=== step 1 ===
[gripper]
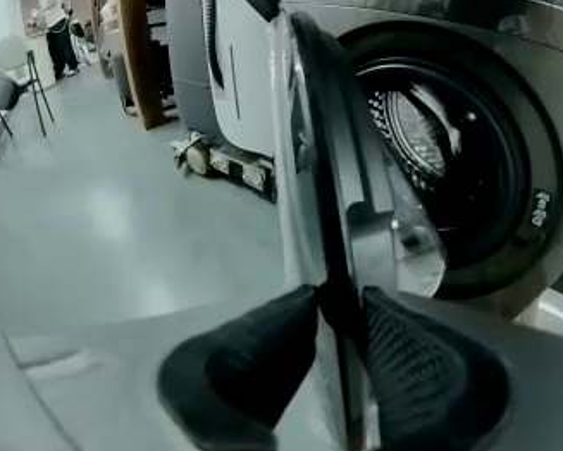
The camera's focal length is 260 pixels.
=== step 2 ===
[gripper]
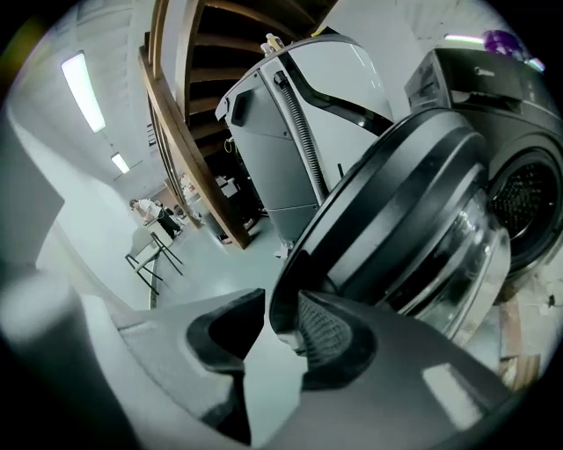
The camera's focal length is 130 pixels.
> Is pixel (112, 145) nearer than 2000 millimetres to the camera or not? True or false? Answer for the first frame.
true
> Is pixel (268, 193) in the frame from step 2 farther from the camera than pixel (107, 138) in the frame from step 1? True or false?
false
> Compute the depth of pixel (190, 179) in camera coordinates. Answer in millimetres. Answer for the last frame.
966
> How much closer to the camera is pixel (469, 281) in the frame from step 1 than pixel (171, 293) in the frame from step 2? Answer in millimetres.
859
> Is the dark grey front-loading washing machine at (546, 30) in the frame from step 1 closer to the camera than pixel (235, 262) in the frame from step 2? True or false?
true
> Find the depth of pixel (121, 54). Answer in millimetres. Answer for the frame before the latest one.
1430
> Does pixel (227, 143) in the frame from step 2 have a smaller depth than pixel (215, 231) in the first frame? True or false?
false
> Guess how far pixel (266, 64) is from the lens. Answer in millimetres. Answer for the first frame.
643
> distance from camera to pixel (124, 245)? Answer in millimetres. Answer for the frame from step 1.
1002
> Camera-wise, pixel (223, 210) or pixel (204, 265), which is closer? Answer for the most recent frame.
pixel (223, 210)
